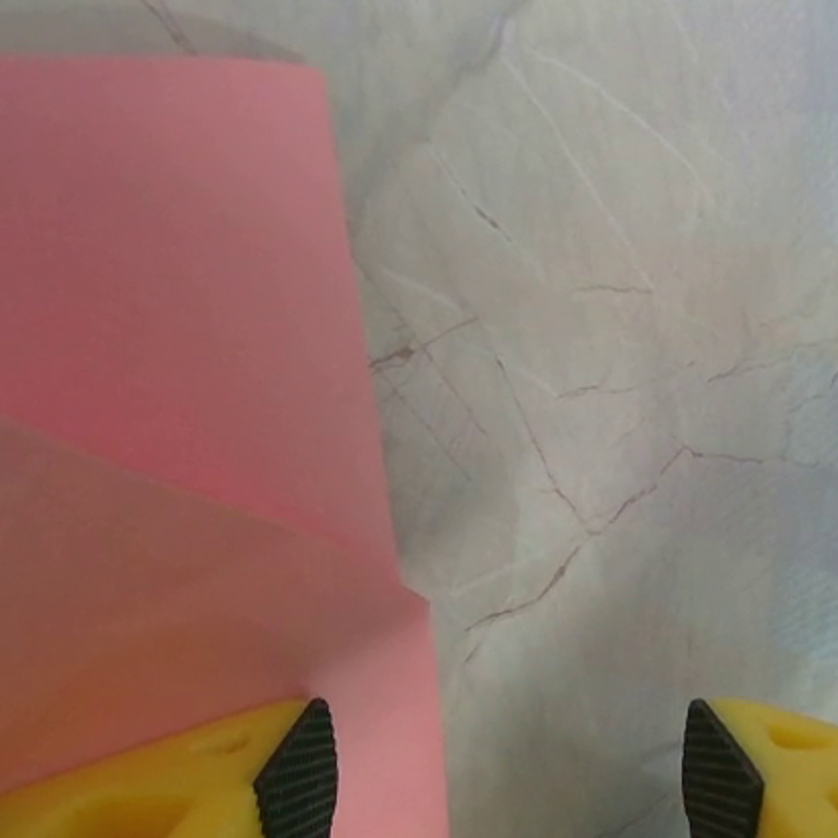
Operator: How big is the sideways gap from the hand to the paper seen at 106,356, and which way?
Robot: I'd say 1.5 inches to the left.
